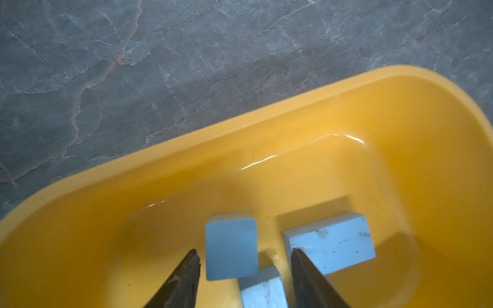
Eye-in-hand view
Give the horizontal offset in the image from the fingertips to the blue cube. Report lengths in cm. 0.8 to the left
